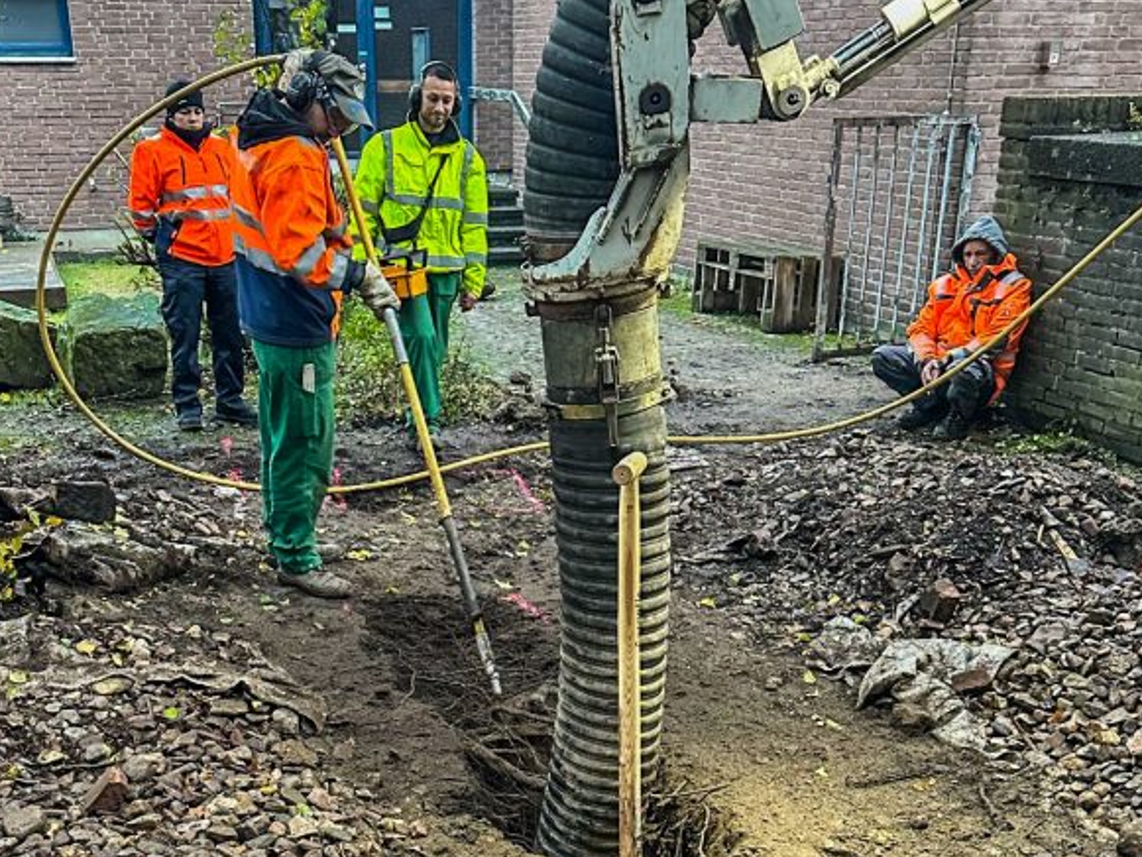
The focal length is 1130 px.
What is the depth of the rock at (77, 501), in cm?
523.8
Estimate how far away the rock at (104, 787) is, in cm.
317.2
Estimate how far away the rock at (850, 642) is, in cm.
470.5
